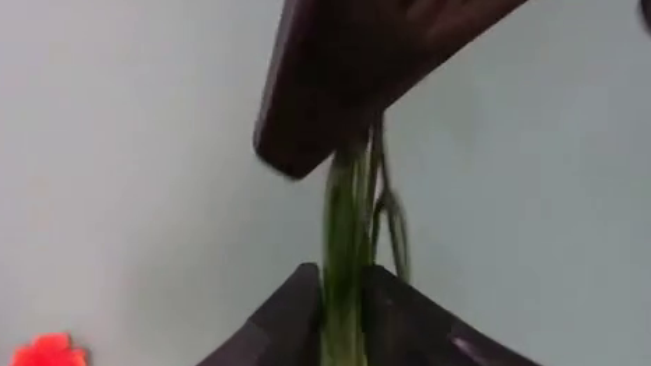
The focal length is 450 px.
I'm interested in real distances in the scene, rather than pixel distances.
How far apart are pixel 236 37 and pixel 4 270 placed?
19.5 cm

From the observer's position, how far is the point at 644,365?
0.337 metres

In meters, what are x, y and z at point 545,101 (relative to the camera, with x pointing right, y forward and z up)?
(0.168, 0.360, 0.062)

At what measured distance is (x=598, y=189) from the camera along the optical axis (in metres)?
0.357

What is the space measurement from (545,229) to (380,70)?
293 millimetres

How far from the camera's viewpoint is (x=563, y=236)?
33.9 centimetres

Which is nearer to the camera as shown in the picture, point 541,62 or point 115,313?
point 115,313

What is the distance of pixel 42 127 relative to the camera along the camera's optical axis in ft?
0.829

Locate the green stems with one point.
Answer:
(340,253)

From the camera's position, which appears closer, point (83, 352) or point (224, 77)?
point (83, 352)

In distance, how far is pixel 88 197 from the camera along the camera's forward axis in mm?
253

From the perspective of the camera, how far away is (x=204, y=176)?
0.275m

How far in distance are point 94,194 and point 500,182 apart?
10.71 inches

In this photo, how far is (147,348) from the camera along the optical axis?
0.246 metres

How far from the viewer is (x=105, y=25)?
0.274 m

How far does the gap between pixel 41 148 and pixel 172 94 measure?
8.2 centimetres

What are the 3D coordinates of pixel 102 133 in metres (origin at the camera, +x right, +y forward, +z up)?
(-0.132, 0.262, 0.029)

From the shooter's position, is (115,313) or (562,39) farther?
(562,39)
